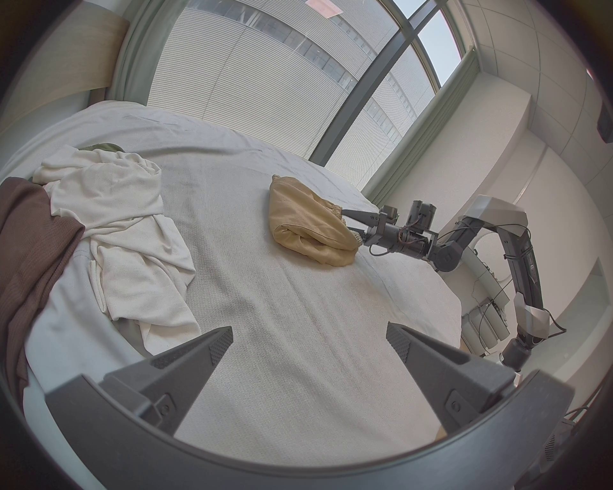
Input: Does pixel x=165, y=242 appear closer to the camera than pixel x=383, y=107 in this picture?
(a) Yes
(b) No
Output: a
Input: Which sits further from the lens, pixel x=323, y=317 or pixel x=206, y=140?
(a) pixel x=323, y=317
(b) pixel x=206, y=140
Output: b
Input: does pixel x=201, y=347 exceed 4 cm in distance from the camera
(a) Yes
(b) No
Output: a
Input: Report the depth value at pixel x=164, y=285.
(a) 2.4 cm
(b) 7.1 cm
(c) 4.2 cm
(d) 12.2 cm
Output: d
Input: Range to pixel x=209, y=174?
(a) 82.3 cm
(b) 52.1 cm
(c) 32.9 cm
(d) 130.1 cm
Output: c
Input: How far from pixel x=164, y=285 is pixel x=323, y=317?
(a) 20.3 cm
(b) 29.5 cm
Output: a
